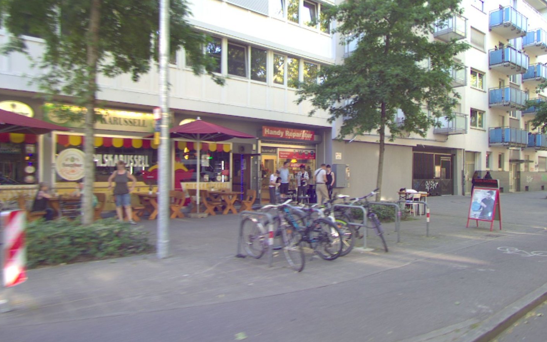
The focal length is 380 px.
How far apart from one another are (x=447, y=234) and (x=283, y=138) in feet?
29.1

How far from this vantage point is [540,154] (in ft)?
113

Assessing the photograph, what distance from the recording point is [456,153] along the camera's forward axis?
82.7ft

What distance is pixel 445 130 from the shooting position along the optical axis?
23.3 m

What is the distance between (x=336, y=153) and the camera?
58.1ft

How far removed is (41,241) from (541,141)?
35779 millimetres

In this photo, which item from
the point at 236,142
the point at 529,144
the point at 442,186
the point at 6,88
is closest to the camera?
the point at 6,88

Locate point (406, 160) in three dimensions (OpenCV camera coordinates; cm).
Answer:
(736, -55, 2128)

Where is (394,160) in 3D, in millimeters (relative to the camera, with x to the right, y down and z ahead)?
(6464, -547, 20568)

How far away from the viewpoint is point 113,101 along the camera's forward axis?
11891mm

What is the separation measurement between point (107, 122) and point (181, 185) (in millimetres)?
3293

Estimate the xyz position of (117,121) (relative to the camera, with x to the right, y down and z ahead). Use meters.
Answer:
(-5.09, -1.54, 12.42)

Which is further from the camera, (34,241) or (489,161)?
(489,161)

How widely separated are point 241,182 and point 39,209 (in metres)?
8.20

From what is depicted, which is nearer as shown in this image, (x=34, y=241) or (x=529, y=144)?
(x=34, y=241)

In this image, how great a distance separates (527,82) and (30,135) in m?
36.2

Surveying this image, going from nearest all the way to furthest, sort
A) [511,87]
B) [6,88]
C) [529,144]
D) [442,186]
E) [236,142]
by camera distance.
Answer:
[6,88], [236,142], [442,186], [511,87], [529,144]

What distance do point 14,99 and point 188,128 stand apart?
4.96 m

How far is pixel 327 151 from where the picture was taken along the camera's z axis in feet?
58.3

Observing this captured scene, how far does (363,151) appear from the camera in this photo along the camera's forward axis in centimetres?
1898

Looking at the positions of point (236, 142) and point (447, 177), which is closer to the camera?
point (236, 142)

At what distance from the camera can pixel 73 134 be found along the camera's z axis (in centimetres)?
1164

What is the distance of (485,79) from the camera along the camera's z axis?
27.8 m
